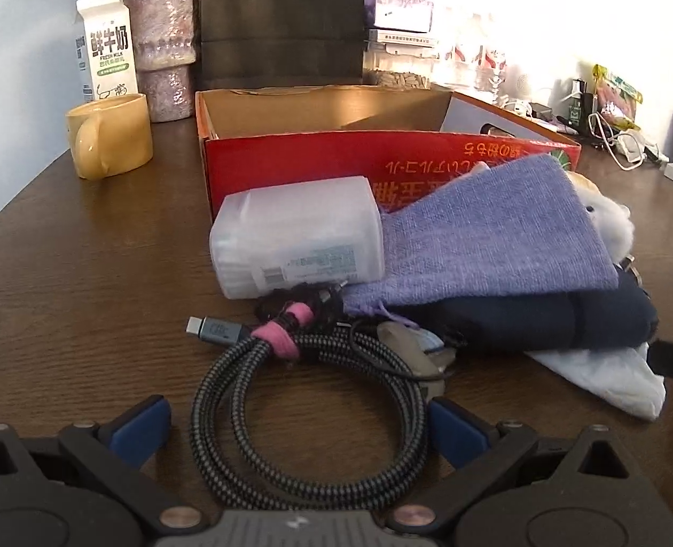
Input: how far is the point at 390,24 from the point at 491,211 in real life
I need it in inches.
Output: Somewhere around 18.9 in.
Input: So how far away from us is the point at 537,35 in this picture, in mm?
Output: Close to 692 mm.
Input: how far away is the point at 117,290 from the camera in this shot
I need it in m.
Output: Looks like 0.213 m.
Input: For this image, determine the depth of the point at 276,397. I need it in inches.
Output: Around 6.3 in.
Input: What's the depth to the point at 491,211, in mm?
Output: Close to 210 mm.
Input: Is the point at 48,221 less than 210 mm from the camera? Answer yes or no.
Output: No.
